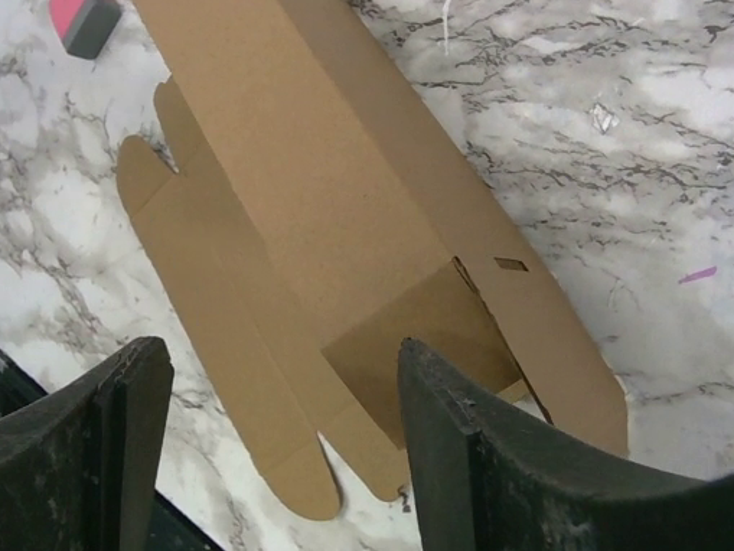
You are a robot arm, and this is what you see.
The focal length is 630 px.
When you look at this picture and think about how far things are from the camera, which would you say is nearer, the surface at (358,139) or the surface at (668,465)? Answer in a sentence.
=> The surface at (358,139) is nearer.
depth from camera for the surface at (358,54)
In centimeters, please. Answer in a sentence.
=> I'd estimate 24.3 cm.
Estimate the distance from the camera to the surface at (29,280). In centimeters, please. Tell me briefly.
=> 46.5 cm from the camera.
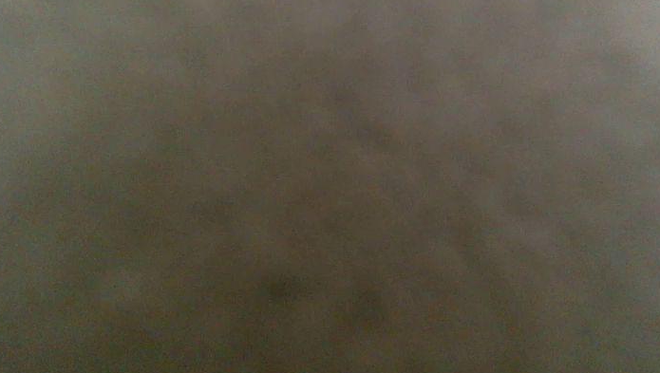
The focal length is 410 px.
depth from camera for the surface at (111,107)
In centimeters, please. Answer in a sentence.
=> I'd estimate 1.7 cm.
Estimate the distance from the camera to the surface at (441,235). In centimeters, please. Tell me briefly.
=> 1.7 cm from the camera.
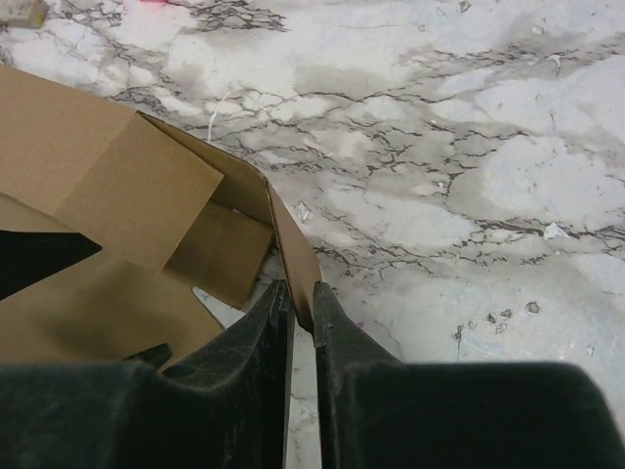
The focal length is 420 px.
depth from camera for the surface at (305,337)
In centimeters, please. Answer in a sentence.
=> I'd estimate 21.3 cm.
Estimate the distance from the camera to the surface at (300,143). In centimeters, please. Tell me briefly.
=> 23.8 cm from the camera.
